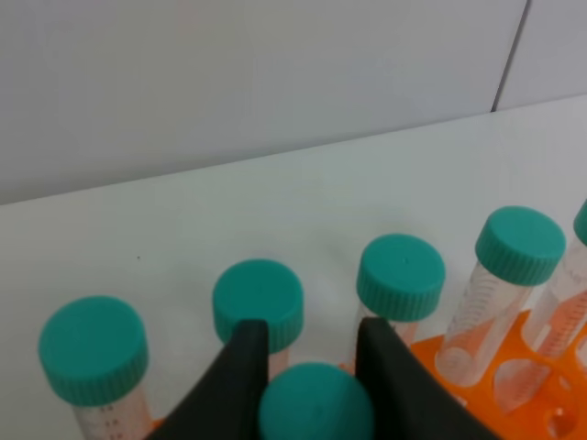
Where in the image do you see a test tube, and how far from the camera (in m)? column 316, row 405, 0.10m
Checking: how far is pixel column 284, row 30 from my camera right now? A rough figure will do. Looks like 0.34m.
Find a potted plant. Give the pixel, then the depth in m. There isn't a potted plant in this view.
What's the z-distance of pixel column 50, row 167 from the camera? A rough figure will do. Roughly 0.33m.
